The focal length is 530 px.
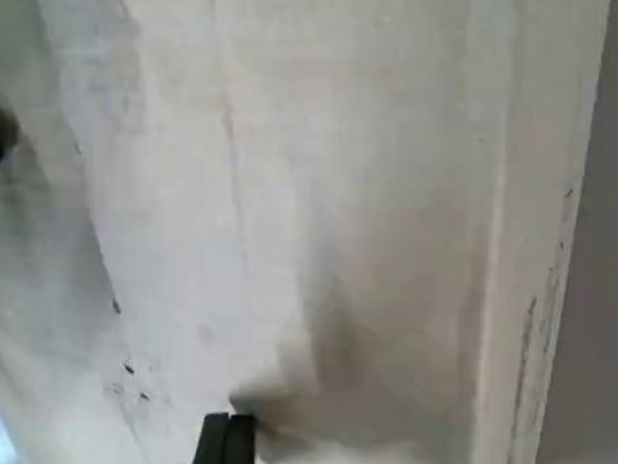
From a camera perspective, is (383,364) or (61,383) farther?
(61,383)

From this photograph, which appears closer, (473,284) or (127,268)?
(473,284)

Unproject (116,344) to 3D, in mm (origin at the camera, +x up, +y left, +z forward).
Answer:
(-39, 66, 173)

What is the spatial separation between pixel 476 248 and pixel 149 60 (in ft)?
0.268

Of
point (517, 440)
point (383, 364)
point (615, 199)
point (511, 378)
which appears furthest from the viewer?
point (615, 199)

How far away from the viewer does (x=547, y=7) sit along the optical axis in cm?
10.8

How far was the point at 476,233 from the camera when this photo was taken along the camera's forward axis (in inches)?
4.16

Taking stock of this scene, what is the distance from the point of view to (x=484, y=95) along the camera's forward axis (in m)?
0.095

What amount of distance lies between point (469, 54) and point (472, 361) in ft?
0.208

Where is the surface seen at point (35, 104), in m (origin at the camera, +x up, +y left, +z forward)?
(0.036, 0.078, 0.145)

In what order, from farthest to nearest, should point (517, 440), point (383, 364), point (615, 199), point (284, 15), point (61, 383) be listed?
point (615, 199)
point (61, 383)
point (517, 440)
point (383, 364)
point (284, 15)

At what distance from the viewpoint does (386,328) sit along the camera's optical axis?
4.71 inches

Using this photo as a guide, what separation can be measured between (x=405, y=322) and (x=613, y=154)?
0.190 m

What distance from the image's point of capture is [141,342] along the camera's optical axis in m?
0.165

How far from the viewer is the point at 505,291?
118 mm

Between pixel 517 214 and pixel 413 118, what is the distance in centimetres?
3.4

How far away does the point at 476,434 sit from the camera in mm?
123

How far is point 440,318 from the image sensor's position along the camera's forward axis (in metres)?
0.114

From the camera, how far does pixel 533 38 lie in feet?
0.335

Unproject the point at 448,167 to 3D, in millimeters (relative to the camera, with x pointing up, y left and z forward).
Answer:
(12, -26, 102)

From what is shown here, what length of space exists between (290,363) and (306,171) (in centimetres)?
5.2

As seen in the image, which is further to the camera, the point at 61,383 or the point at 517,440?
the point at 61,383

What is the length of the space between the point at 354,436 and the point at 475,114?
0.085 m
